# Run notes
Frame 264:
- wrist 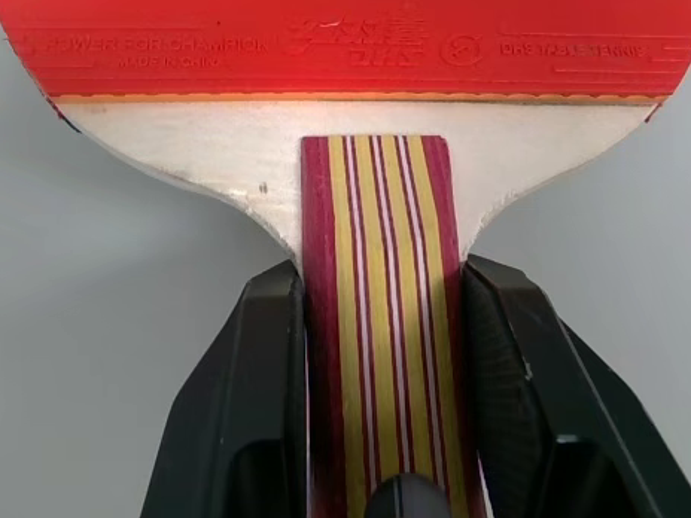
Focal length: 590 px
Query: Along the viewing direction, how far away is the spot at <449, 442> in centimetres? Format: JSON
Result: {"value_cm": 8.0}
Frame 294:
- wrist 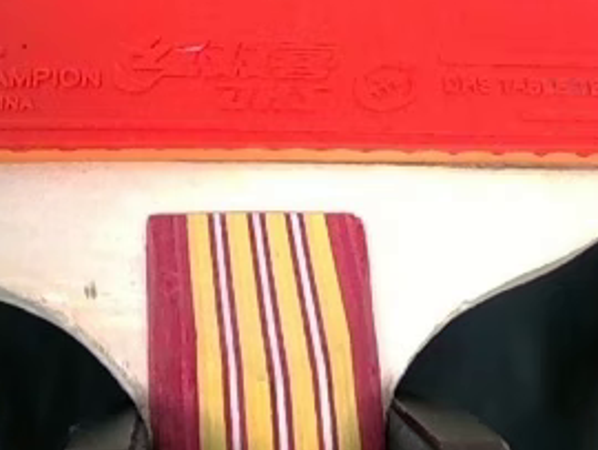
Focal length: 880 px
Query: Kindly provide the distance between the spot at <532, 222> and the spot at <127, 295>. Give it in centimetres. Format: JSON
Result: {"value_cm": 4.9}
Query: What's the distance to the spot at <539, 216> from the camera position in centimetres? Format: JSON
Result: {"value_cm": 11.1}
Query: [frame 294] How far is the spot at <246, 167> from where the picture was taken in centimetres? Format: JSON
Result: {"value_cm": 10.6}
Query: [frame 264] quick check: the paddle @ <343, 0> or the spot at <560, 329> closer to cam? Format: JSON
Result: {"value": "spot at <560, 329>"}
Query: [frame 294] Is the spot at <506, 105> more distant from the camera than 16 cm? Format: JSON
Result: {"value": false}
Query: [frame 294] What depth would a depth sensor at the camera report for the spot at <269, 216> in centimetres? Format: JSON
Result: {"value_cm": 10.2}
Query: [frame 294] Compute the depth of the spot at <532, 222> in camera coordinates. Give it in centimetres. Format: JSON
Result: {"value_cm": 11.0}
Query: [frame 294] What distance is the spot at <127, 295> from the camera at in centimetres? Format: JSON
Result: {"value_cm": 9.5}
